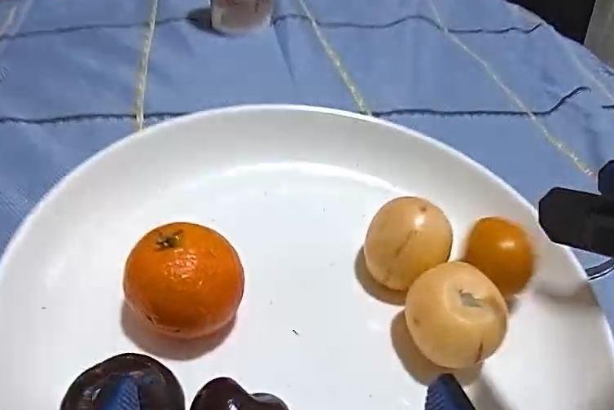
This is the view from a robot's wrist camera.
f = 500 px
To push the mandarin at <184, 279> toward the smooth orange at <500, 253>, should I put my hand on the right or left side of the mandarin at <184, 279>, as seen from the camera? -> Left.
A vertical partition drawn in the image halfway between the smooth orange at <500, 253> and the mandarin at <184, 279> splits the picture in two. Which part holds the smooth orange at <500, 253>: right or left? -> Right.
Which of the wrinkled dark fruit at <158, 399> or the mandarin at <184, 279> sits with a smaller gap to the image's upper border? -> The mandarin.
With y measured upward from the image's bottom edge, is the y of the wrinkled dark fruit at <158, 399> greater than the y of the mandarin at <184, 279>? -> No.
